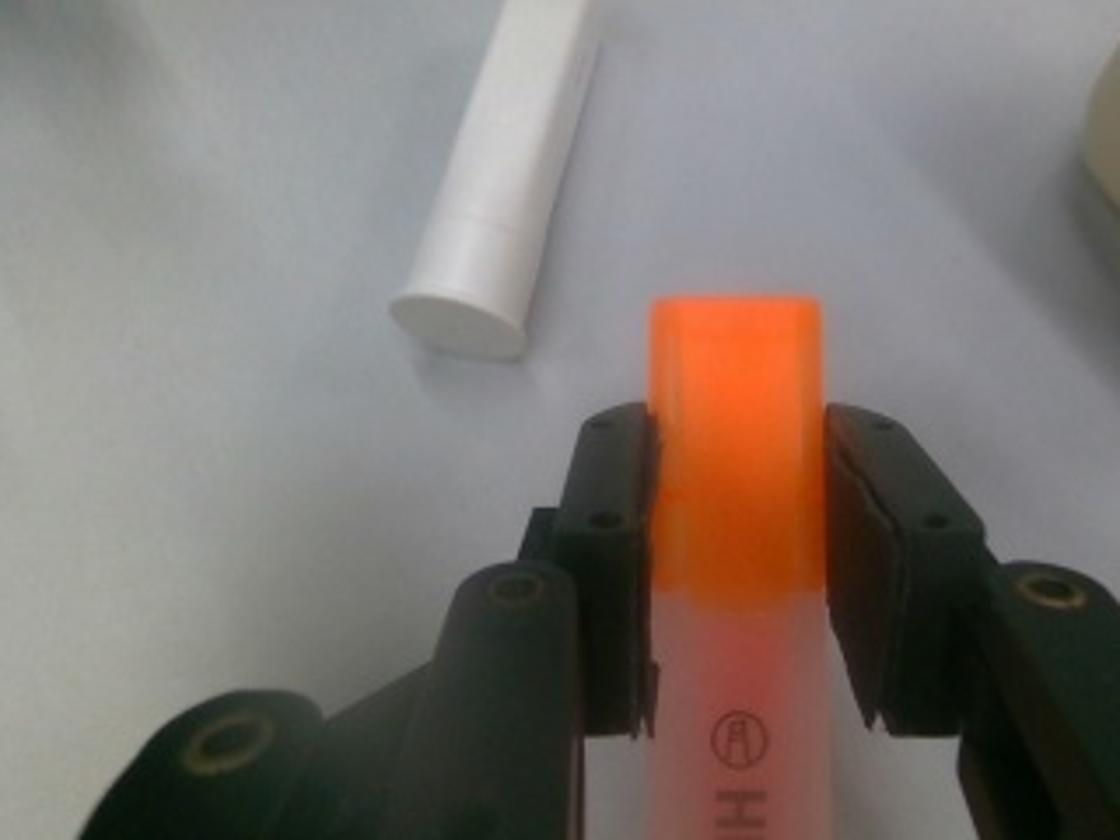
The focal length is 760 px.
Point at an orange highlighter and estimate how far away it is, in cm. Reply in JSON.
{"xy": [736, 747], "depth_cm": 7.9}
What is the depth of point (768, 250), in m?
0.166
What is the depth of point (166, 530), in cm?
15.3
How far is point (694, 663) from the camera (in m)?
0.079
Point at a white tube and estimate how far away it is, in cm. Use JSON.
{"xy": [460, 306], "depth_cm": 13.9}
